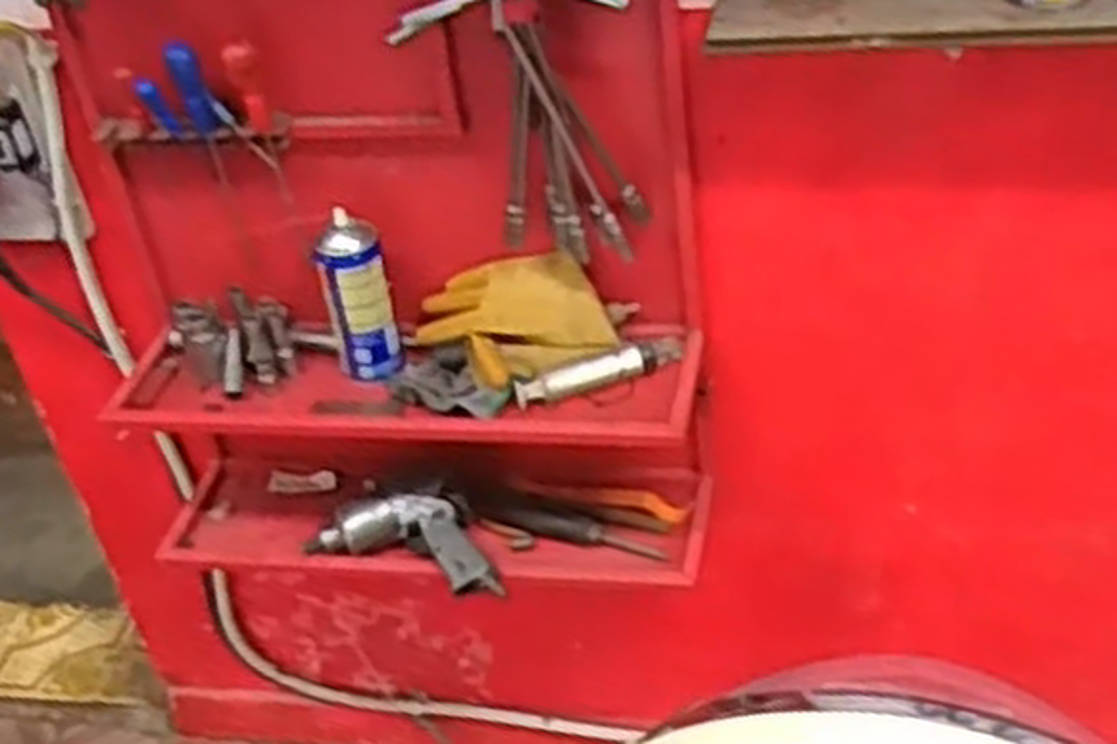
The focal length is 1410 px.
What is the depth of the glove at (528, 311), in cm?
138.7
